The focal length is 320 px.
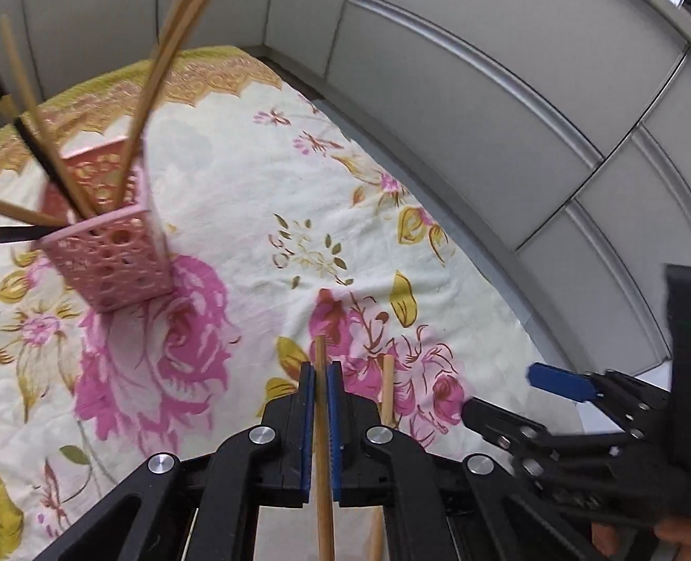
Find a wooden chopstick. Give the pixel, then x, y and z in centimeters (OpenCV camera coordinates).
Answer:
(324, 501), at (-0.8, 9.6, 11.7)

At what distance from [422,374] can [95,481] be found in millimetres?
256

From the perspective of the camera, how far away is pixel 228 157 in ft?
0.99

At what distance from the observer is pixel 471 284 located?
11.56 inches

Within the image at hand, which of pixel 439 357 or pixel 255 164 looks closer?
pixel 439 357

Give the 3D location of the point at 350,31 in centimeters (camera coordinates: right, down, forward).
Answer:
(2.7, -67.5, 68.3)

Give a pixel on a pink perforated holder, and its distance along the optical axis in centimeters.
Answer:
[114,260], 16.0 centimeters

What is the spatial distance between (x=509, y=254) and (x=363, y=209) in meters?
0.56

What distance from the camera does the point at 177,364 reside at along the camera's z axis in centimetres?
19.6

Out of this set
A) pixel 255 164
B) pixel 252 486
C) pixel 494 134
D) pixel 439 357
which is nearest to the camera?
pixel 252 486

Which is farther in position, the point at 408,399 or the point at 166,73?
the point at 408,399

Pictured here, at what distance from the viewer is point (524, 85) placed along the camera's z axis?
466mm

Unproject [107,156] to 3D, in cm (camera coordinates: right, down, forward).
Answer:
(-15.5, -8.5, 15.9)

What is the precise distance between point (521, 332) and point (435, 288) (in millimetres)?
103

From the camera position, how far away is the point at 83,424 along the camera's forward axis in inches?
5.98

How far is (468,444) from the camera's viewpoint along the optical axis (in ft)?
0.71

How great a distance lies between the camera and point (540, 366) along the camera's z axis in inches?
8.06

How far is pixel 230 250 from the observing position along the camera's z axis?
0.823ft

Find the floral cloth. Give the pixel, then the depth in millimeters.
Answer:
[240,182], 289 millimeters
